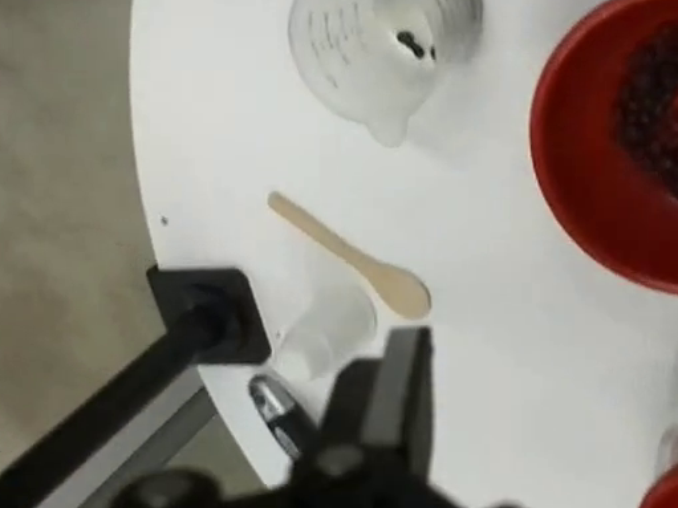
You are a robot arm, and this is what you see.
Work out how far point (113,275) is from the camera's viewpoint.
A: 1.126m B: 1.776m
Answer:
B
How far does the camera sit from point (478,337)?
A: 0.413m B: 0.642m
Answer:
B
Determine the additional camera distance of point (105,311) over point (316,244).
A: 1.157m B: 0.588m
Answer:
A
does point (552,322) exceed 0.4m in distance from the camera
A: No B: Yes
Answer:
B
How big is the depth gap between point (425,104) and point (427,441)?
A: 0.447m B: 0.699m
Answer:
A
